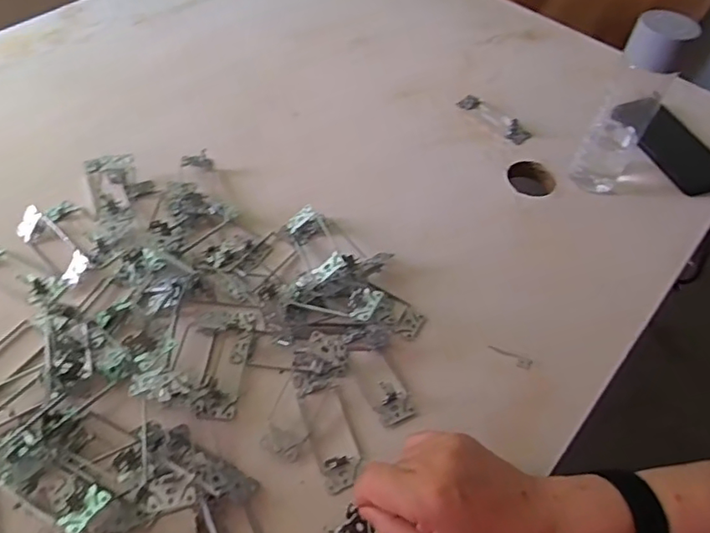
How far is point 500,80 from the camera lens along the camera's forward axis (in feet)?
2.451

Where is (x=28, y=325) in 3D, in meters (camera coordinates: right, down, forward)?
(-0.301, 0.054, 0.519)

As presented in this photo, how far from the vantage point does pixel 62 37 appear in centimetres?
76.2

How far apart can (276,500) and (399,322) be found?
0.190 metres

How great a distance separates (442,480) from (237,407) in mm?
205

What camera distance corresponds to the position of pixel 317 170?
2.193ft

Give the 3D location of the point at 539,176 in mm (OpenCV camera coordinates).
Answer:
(227, -111, 671)

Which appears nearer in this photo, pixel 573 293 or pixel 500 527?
pixel 500 527

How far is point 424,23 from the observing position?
829 millimetres

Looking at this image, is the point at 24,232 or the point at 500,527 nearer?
the point at 500,527

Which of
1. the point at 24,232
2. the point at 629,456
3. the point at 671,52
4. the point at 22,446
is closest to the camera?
the point at 22,446

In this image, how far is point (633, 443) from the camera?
1.092 meters

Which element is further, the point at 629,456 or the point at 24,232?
the point at 629,456

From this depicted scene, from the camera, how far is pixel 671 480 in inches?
14.25

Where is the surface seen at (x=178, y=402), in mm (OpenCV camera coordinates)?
(-144, 110, 457)

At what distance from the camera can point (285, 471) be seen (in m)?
0.450

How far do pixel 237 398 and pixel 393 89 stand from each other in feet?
1.551

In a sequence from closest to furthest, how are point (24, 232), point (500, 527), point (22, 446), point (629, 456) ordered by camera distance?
point (500, 527) → point (22, 446) → point (24, 232) → point (629, 456)

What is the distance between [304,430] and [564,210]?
0.389 m

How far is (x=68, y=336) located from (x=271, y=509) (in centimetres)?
23.8

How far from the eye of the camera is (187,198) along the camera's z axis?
1.929 feet

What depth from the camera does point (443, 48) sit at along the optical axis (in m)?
0.815

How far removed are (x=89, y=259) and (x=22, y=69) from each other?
34.7 centimetres
